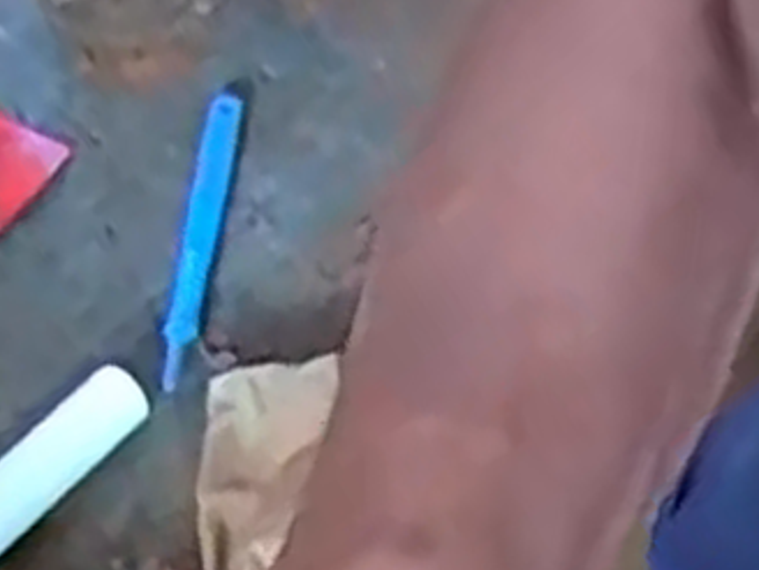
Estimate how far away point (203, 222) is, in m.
0.596
